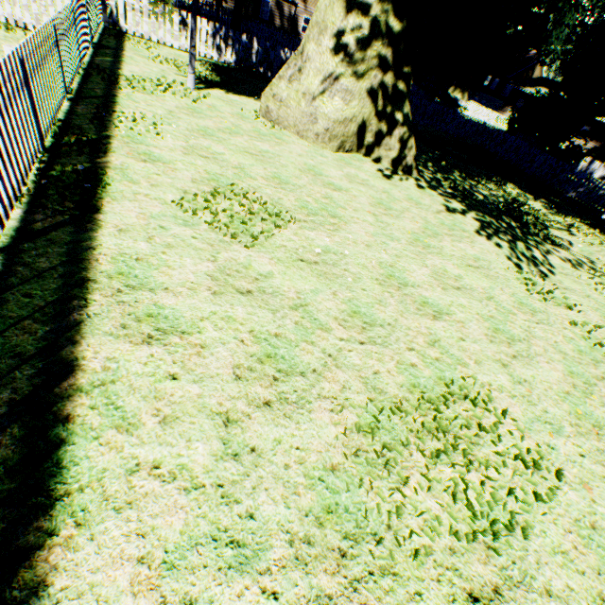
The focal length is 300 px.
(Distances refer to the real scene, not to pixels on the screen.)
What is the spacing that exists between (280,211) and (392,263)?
2285 millimetres

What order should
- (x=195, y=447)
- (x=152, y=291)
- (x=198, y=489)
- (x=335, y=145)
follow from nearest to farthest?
(x=198, y=489)
(x=195, y=447)
(x=152, y=291)
(x=335, y=145)

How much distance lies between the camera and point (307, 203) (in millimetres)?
6227

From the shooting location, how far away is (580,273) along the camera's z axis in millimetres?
8742

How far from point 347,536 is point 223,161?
6.64 meters

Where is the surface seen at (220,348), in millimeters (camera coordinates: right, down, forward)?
(-855, 479, 3162)

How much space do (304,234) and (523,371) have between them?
3987mm

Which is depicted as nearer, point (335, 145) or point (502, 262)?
point (502, 262)

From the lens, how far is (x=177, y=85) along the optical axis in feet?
29.6

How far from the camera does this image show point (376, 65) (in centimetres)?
820

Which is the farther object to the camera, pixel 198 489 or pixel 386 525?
pixel 386 525

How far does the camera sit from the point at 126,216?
4.18 metres

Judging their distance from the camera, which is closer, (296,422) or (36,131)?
(296,422)

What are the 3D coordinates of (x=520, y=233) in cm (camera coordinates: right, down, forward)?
(709, -223, 984)

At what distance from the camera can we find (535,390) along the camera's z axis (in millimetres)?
4230

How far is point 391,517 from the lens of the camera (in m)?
2.51

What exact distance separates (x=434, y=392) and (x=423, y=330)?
105 cm

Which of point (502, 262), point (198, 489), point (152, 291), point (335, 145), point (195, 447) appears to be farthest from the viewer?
point (335, 145)

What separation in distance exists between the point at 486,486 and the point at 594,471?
1.69 metres

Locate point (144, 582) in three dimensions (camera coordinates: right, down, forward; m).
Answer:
(-0.96, 1.70, 1.83)

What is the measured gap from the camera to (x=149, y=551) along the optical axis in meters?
1.94

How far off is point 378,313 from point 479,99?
74.2m

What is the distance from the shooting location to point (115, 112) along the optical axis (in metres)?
6.46
